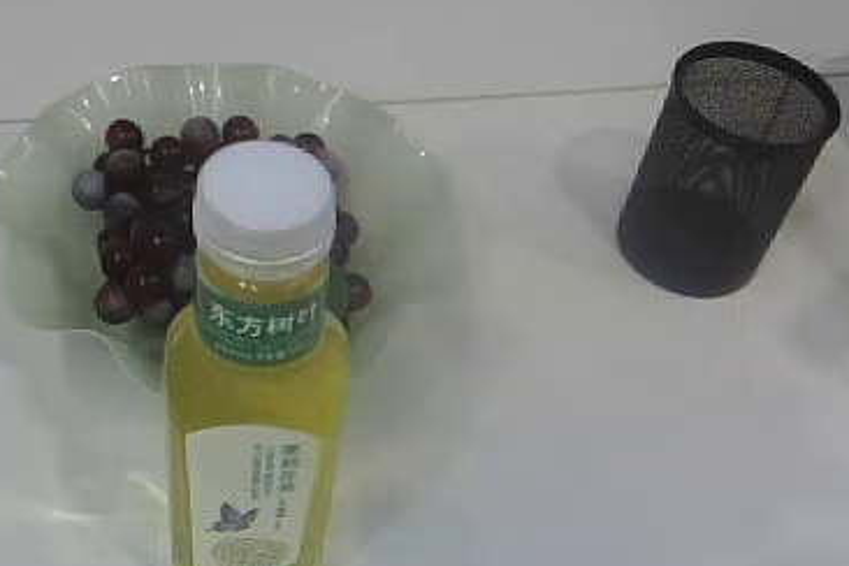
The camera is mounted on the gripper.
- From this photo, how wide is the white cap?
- 39 mm
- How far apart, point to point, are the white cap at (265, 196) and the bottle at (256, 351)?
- 52 mm
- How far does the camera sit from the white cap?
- 320 mm
